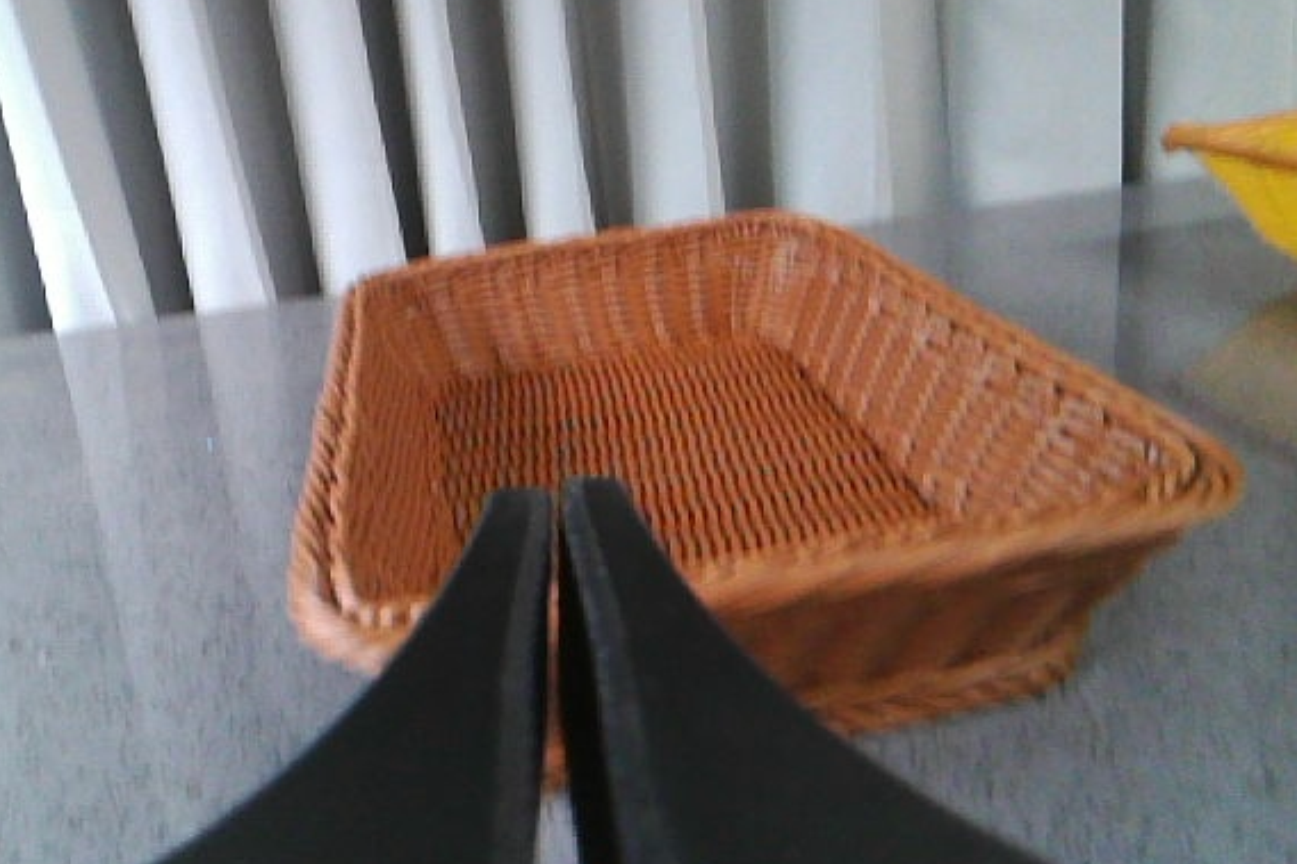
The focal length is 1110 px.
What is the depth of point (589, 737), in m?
0.083
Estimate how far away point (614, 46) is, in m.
0.745
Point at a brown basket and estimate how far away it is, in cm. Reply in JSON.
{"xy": [899, 488], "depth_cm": 40.2}
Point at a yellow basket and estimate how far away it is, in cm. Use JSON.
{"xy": [1252, 156], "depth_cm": 57.4}
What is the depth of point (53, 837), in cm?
29.2
